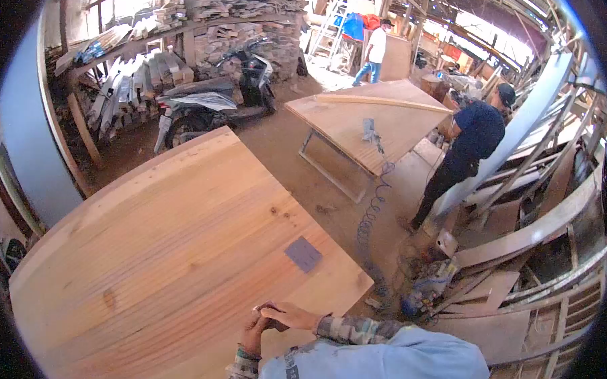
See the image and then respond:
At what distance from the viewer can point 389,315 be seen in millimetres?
1176

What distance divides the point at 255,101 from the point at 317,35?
3.146 metres

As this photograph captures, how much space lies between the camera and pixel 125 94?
1.509m

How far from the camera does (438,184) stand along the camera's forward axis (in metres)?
1.545

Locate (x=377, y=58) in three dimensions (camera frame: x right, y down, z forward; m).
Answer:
(1.320, -2.356, 3.005)

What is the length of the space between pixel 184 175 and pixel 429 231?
1.997 m

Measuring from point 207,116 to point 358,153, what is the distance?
148.0 cm

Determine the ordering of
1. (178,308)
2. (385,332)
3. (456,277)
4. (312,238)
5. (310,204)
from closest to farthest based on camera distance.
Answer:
1. (385,332)
2. (178,308)
3. (312,238)
4. (456,277)
5. (310,204)

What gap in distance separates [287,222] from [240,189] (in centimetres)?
24.4

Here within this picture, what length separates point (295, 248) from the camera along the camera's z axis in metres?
0.730

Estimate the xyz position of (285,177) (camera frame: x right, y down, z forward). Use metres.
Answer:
(-0.172, -0.113, 1.968)

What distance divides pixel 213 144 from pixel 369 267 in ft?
4.756

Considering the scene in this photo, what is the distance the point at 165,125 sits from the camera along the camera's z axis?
56.02 inches

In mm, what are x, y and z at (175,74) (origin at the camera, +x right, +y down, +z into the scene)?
(-1499, -1355, 1804)

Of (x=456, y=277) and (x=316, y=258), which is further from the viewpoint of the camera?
(x=456, y=277)

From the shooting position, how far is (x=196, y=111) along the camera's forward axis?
5.255 ft

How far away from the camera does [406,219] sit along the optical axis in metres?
1.679

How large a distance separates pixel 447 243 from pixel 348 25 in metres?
4.388

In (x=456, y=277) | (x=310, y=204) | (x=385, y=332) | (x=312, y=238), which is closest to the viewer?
(x=385, y=332)

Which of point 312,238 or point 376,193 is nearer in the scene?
point 312,238

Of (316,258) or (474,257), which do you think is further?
(474,257)

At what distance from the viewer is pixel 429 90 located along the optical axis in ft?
10.206

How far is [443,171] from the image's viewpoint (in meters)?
1.447
